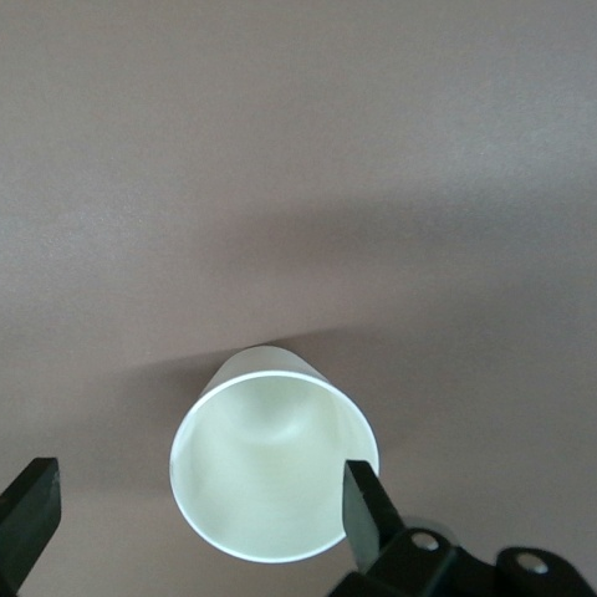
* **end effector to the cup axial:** 9.1 cm
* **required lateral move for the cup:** right
